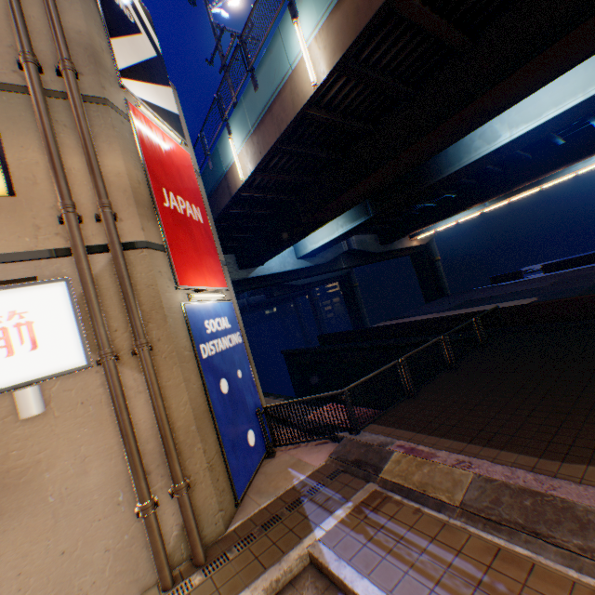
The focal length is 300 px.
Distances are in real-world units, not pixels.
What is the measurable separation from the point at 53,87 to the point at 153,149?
1952 mm

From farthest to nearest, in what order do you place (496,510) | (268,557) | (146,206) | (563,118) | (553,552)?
(563,118)
(146,206)
(268,557)
(496,510)
(553,552)

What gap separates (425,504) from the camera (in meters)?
4.91

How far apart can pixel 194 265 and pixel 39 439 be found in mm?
4322

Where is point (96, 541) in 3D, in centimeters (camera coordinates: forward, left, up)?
(462, 313, -379)

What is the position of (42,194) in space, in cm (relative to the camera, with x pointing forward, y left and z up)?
(510, 437, 176)

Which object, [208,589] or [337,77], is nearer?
[208,589]

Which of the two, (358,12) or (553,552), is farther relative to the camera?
(358,12)

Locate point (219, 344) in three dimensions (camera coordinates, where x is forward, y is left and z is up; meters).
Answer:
(7.43, 1.94, -1.17)

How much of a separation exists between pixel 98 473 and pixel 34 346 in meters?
2.25

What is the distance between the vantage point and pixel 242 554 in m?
4.98

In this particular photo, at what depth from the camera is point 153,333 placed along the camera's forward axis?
5.62 metres

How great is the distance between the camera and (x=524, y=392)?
7234mm

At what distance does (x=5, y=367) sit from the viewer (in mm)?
4277

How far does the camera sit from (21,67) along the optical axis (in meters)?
5.29

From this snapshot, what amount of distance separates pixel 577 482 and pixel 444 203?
83.2ft

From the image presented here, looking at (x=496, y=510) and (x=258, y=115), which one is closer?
(x=496, y=510)

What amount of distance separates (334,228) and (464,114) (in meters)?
12.5

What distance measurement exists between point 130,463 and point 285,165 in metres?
11.4

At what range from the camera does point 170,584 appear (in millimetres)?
4727

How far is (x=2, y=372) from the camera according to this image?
4.25m

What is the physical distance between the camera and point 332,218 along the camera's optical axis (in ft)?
52.1

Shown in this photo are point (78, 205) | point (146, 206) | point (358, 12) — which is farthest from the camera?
point (358, 12)
